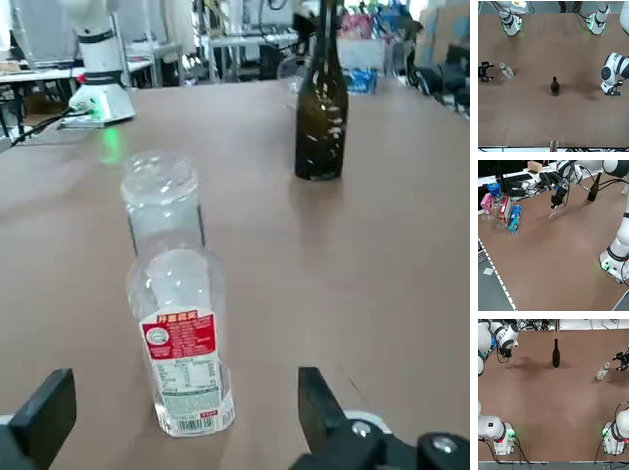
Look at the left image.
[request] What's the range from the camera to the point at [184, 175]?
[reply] Measured from the camera, the point at [184, 175] is 198mm away.
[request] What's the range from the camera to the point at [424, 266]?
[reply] Measured from the camera, the point at [424, 266] is 445mm away.
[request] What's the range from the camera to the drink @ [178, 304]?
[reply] Measured from the camera, the drink @ [178, 304] is 214mm away.
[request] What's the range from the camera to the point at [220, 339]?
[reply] Measured from the camera, the point at [220, 339] is 238mm away.
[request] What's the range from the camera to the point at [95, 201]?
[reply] Measured from the camera, the point at [95, 201] is 647mm away.
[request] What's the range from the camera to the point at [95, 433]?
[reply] Measured from the camera, the point at [95, 433] is 274mm away.
